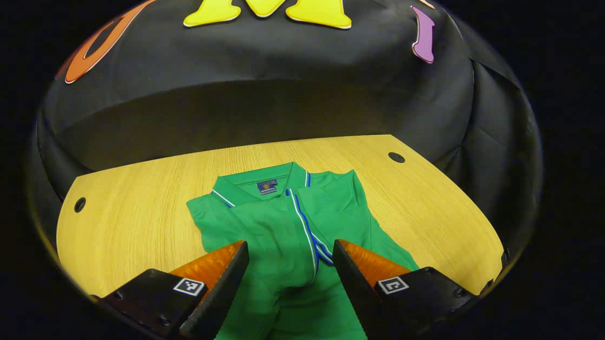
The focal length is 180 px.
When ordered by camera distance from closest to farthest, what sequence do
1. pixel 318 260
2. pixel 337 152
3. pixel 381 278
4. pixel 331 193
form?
pixel 381 278, pixel 318 260, pixel 331 193, pixel 337 152

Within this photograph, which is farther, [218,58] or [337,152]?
[337,152]

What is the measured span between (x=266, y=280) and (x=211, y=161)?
289 mm

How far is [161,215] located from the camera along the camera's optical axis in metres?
0.209

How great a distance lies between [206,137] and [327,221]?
304 mm

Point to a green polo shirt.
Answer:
(277, 231)

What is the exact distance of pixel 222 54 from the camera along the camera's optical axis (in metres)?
0.211

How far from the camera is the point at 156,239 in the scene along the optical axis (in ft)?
0.562

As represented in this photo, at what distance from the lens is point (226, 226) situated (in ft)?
0.696

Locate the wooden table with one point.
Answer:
(126, 221)

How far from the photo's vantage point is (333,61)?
0.290 m

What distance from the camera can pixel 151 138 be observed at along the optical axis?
10.14 inches

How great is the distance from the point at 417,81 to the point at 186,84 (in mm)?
557

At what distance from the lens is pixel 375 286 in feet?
0.214

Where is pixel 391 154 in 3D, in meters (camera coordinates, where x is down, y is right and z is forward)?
(-0.050, 0.244, 0.429)

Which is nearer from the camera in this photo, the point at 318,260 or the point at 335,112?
the point at 318,260

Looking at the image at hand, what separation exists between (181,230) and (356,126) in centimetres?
48.7

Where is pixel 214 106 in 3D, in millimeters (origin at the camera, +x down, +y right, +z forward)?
(-137, -164, 278)

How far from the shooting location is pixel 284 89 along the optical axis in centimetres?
30.7
